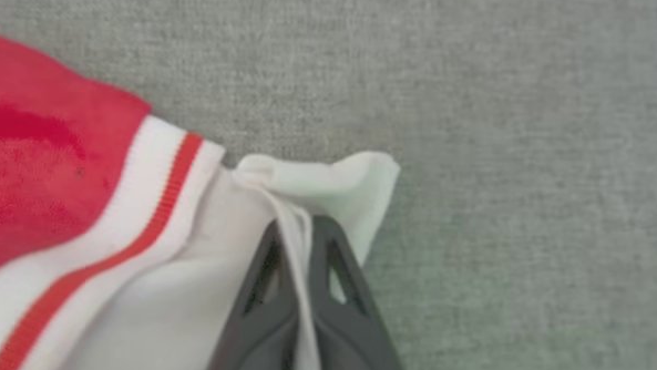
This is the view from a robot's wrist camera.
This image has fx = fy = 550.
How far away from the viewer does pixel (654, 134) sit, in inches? 5.3 in.
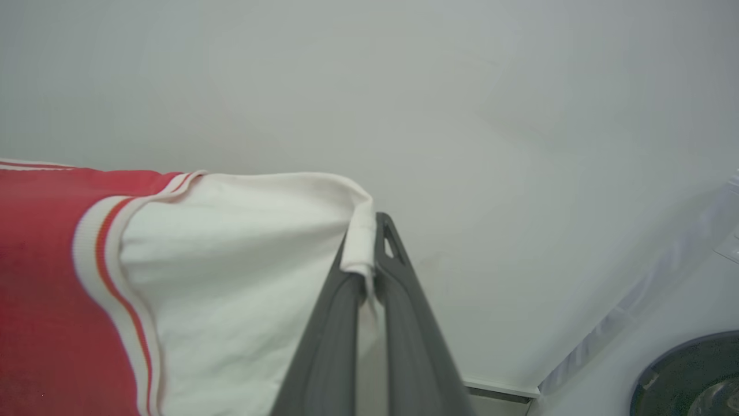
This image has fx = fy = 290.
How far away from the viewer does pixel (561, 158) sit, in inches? 22.5 in.
